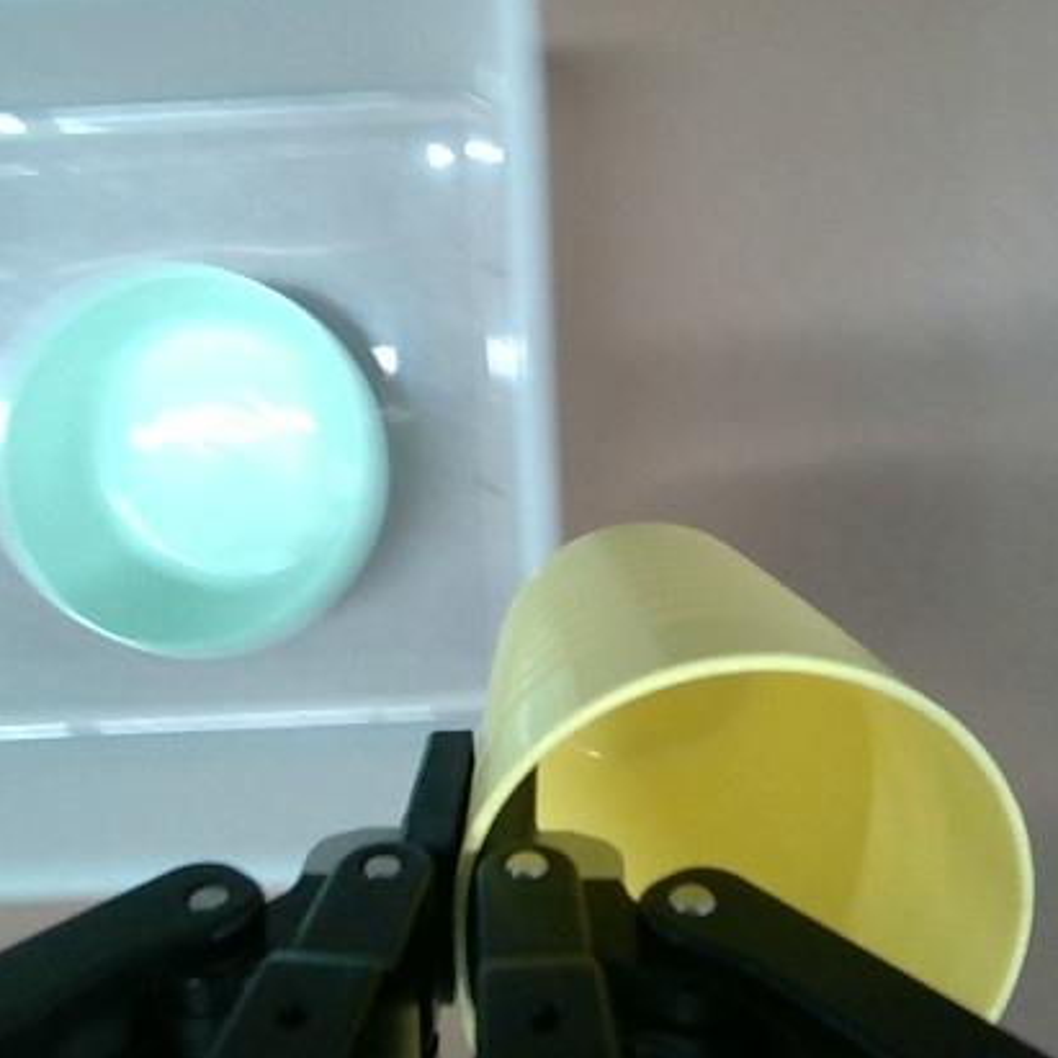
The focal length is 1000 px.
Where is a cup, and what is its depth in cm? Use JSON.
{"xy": [701, 724], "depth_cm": 21.8}
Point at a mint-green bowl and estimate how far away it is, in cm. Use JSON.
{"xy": [191, 474], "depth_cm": 35.2}
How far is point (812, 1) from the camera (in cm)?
34.3
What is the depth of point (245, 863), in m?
0.270
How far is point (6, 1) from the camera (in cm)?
26.1
